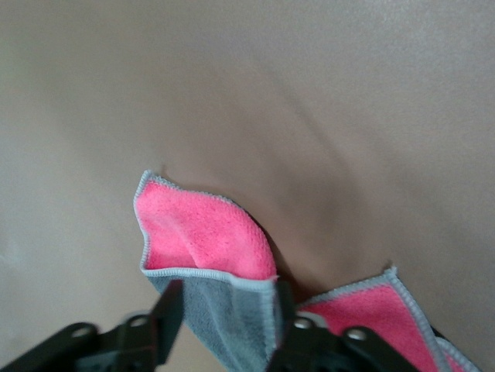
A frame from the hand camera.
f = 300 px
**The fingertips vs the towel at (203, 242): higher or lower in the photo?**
Lower.

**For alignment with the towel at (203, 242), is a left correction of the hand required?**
Yes.

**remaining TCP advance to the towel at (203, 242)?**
4.1 centimeters.

